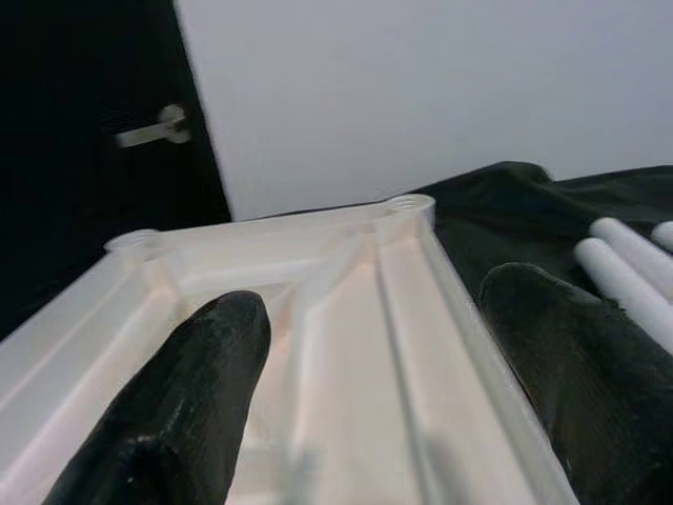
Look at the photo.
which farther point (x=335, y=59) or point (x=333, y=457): Point (x=335, y=59).
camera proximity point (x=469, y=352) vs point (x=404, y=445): Point (x=404, y=445).
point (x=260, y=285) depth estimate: 39.6 cm.
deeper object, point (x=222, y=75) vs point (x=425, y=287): Point (x=222, y=75).
